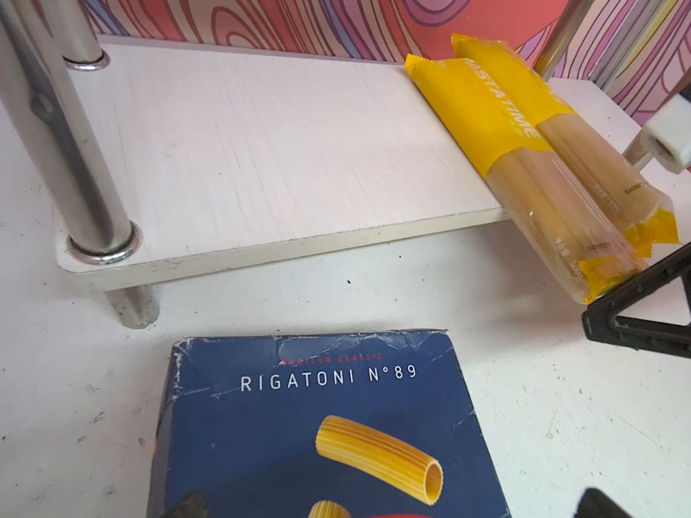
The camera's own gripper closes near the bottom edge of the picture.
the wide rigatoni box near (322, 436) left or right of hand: Left.
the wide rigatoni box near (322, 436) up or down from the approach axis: Down.
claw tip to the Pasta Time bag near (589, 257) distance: 22 centimetres.
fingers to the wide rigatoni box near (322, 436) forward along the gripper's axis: 6 centimetres.
